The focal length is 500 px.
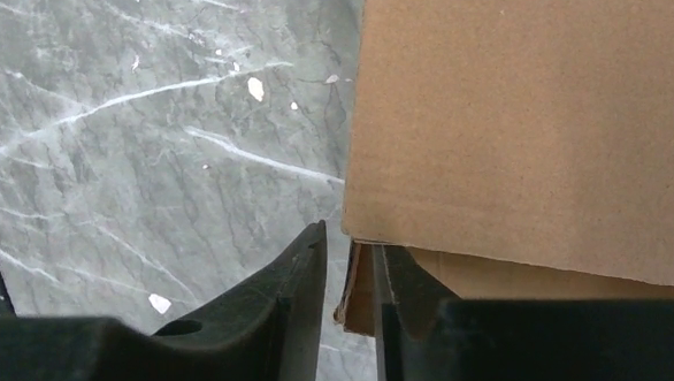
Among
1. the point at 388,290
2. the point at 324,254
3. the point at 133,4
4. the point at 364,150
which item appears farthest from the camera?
the point at 133,4

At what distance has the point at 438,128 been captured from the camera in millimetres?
113

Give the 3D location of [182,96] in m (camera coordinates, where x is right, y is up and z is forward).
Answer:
(-0.058, 0.036, 0.190)

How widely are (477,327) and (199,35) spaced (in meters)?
0.172

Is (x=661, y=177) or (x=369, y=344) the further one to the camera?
(x=369, y=344)

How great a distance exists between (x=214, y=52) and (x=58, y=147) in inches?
3.12

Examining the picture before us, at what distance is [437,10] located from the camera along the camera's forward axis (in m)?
0.104

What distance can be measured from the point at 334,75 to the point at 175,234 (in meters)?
0.094

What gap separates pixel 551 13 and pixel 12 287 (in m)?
0.248

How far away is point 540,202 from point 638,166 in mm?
23

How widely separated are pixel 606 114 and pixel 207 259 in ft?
0.532

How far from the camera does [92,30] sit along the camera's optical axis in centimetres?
18.8

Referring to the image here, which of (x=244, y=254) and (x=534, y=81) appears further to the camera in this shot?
(x=244, y=254)

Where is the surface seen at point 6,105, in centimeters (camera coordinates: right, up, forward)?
(-13.1, 3.4, 20.4)

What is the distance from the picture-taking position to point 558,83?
0.343 ft

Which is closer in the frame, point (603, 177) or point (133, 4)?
point (603, 177)

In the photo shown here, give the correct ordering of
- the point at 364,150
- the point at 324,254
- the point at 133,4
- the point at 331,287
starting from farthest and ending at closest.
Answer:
1. the point at 331,287
2. the point at 133,4
3. the point at 324,254
4. the point at 364,150

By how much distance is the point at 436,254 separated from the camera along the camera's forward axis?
0.434ft

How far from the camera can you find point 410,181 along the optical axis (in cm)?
11.8

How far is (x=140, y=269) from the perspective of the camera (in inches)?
8.66

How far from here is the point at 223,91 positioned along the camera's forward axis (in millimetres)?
187

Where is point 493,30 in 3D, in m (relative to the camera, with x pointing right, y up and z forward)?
(0.034, 0.034, 0.103)

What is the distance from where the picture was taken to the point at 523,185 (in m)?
0.113
